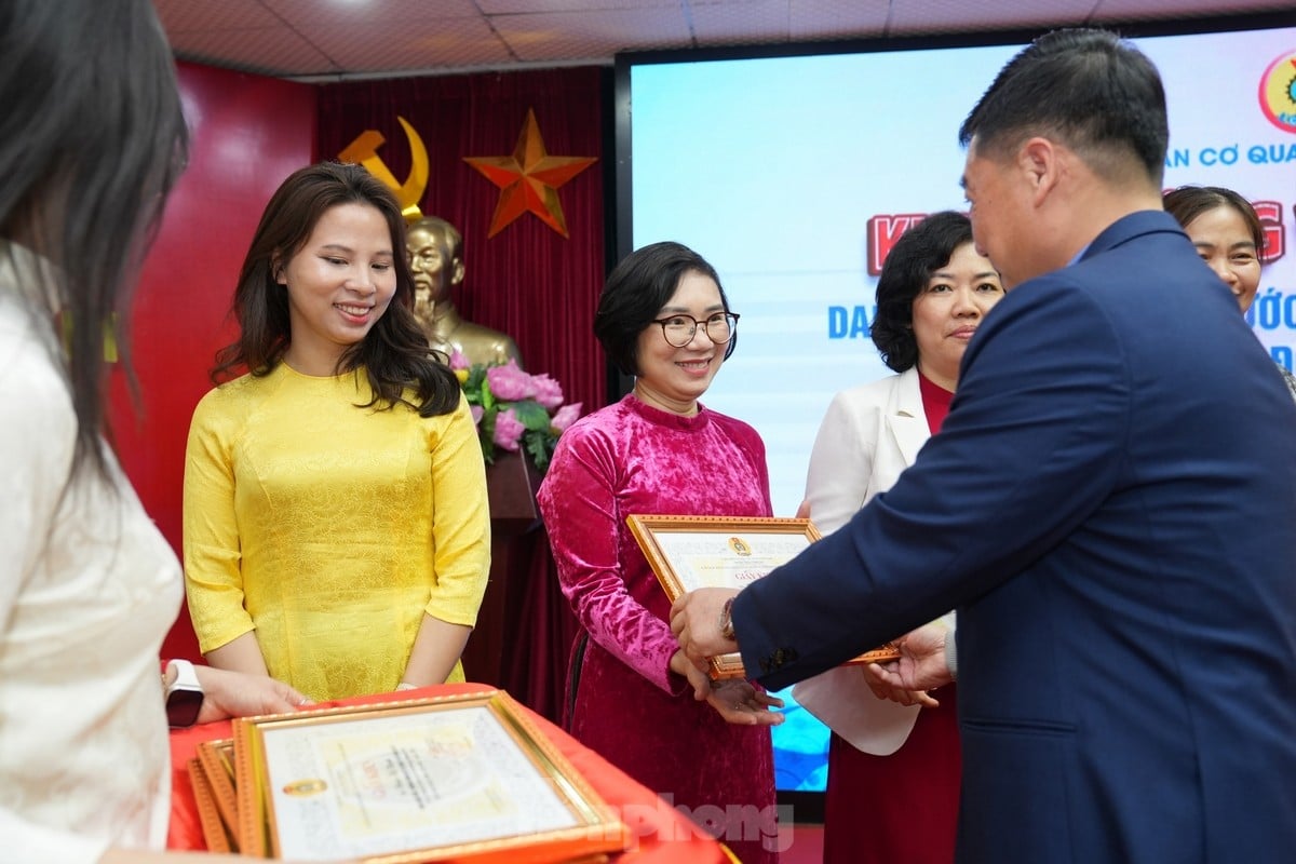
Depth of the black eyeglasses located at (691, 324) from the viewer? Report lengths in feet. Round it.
The black eyeglasses located at (691, 324) appears at a camera distance of 7 feet.
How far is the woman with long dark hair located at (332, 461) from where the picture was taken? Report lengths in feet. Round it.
The z-distance from the camera to the woman with long dark hair located at (332, 461) is 7 feet.
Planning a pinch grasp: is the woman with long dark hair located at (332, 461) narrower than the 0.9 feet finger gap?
No
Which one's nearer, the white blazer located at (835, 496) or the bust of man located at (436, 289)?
Measured from the camera, the closer of the white blazer located at (835, 496) and the bust of man located at (436, 289) is the white blazer.
